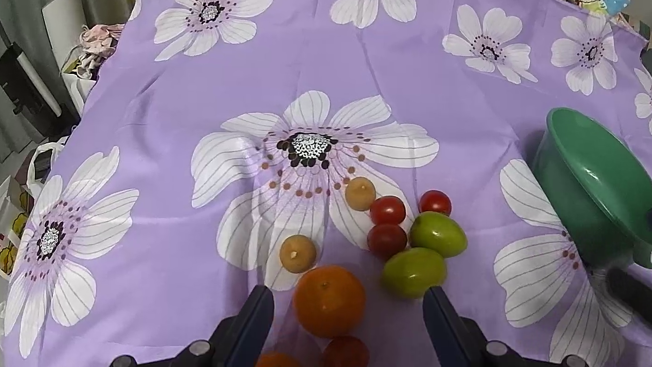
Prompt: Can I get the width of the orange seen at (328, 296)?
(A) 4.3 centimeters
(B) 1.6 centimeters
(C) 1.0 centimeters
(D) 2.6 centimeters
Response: (A)

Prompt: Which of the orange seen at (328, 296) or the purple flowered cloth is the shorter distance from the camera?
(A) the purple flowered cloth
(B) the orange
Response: (B)

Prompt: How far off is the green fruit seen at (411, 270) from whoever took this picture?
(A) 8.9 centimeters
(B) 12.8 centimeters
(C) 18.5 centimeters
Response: (C)

